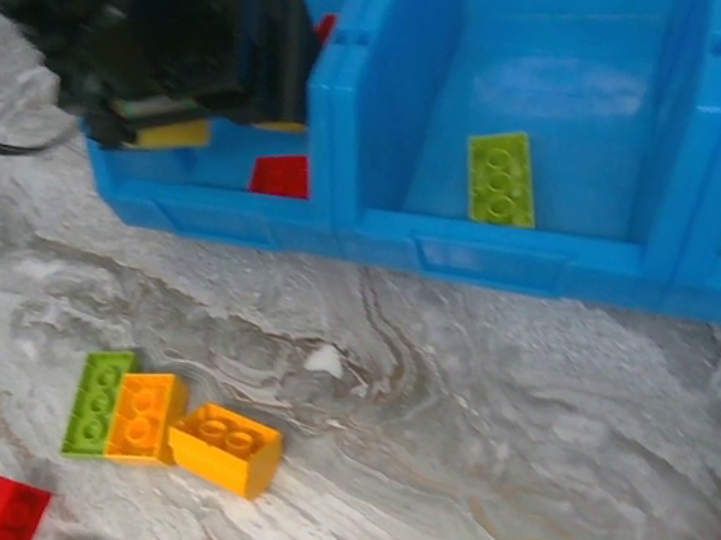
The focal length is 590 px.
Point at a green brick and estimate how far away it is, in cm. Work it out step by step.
Pixel: (500, 180)
Edges: (468, 181), (531, 181)
Span in pixels = 531 - 468 = 63 px
Physical span: about 3.3 cm
Depth = focal length * physical span / span in pixels = 590 * 3.3 / 63 = 30.9 cm
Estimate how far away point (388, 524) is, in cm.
28.2
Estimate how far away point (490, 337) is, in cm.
30.9
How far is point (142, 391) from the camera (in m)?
0.32
